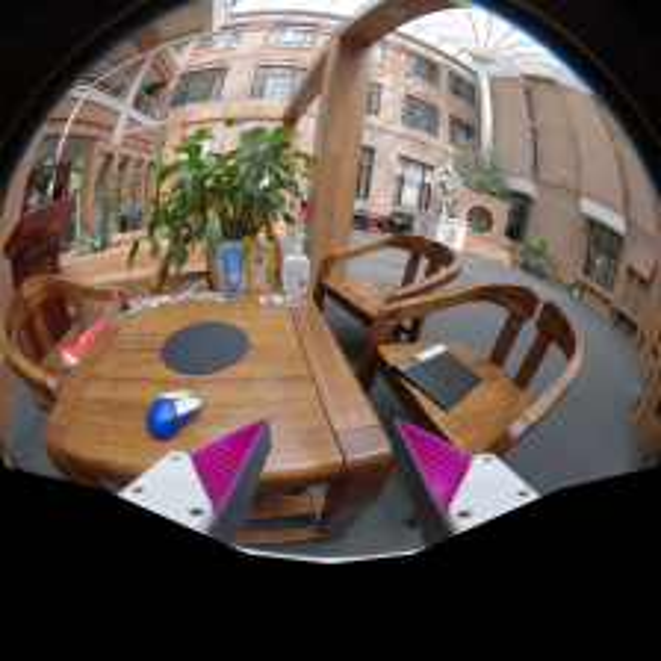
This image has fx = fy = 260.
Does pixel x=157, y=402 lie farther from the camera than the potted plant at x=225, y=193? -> No
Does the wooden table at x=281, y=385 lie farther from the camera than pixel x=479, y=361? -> No
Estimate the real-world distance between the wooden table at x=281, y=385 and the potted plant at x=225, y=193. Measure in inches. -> 39.4 in
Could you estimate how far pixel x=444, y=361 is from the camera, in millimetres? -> 869 mm
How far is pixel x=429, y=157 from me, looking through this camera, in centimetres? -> 646.3 cm
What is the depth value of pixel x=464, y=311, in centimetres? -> 256.3 cm
